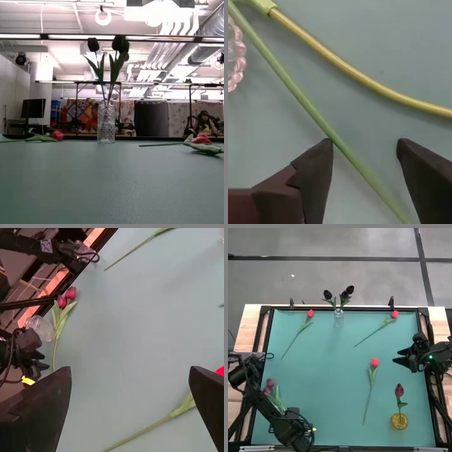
### Check whether the green stem at pixel (304, 102) sits less than 1 in away from the jaw tips.
no

